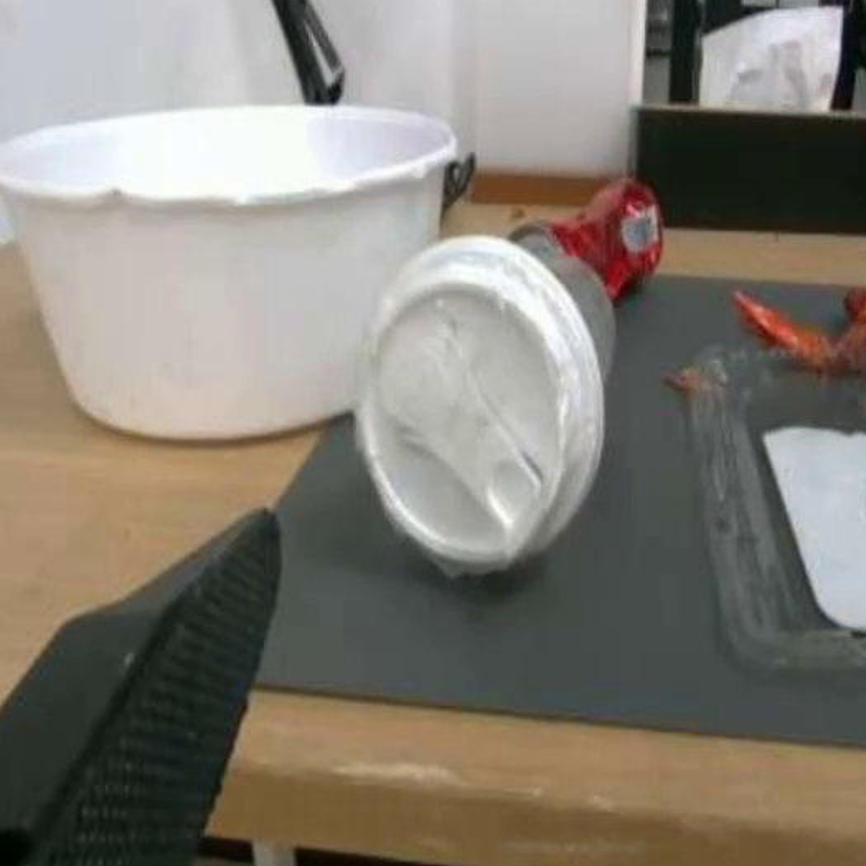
A gripper closing on the frosted plastic cup needs an opening of about 8.3 centimetres.
The camera's distance to the large white basin comes out to 33.2 centimetres.
Between the dented red soda can and the frosted plastic cup, the distance is 26.2 centimetres.
